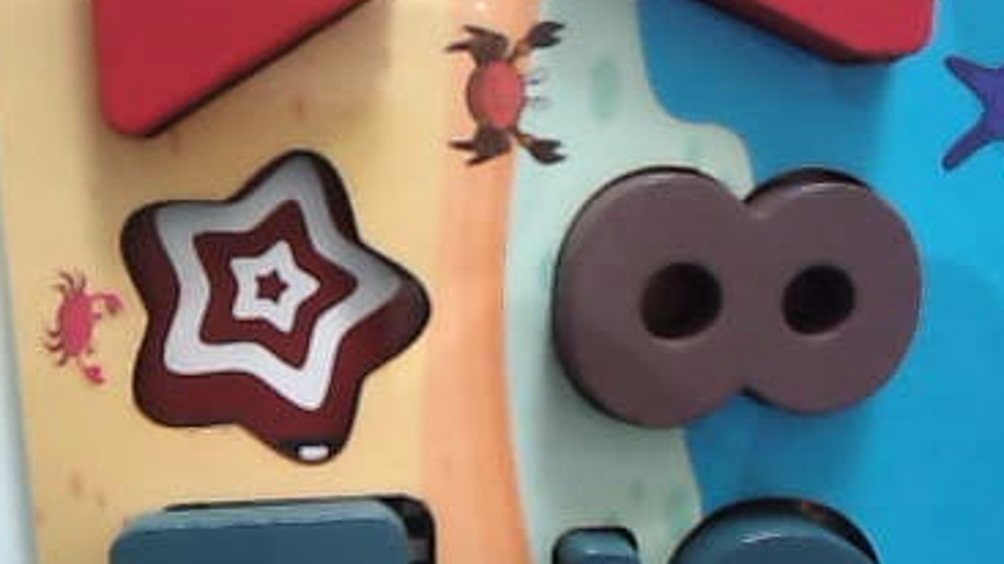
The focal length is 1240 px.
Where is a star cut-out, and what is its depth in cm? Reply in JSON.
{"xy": [280, 365], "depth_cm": 14.5}
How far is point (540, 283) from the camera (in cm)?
14.0
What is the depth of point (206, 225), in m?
0.14
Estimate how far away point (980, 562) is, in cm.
15.0
